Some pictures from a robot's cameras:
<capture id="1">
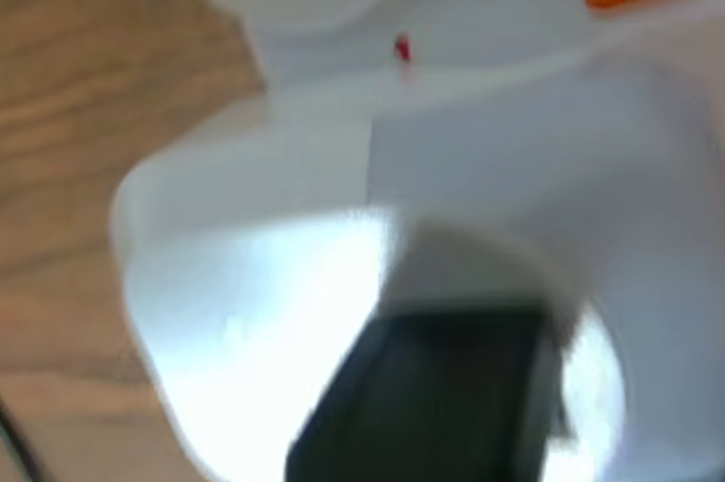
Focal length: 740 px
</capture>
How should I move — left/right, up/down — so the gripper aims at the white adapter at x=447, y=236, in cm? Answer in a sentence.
That's 1.7 cm to the right and 4.2 cm up.

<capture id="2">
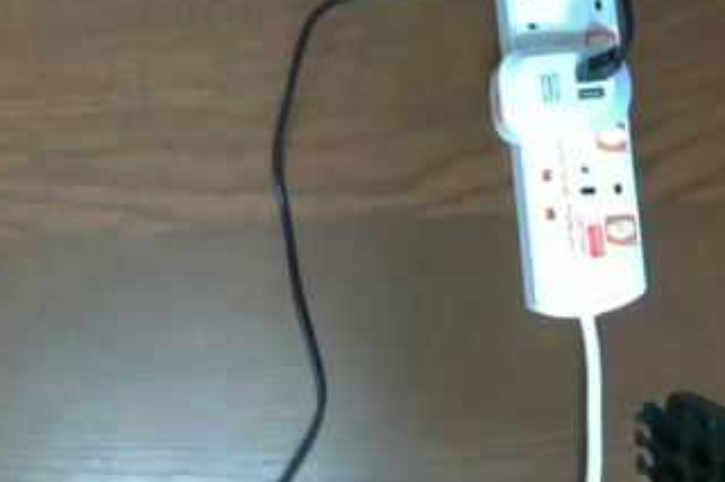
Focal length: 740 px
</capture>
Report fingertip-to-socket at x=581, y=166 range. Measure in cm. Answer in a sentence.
I estimate 38.3 cm.

